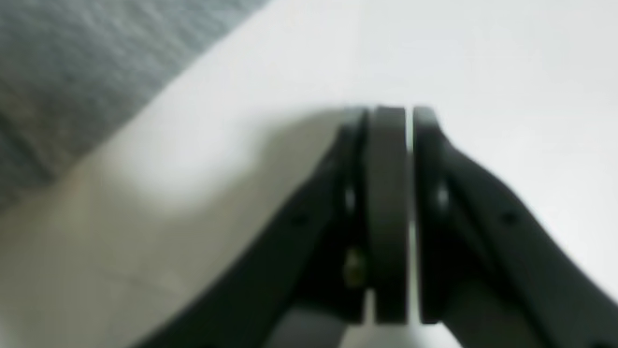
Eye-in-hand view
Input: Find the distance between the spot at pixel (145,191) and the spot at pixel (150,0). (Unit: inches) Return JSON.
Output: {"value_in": 1.6}
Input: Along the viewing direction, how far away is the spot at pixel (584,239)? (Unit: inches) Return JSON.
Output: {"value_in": 4.4}
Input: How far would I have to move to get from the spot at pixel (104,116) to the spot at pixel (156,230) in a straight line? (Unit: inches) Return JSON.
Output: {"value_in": 1.0}
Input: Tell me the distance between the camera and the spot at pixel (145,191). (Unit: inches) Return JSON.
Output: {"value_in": 4.6}
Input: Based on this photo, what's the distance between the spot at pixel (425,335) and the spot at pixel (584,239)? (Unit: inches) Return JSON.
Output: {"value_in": 1.7}
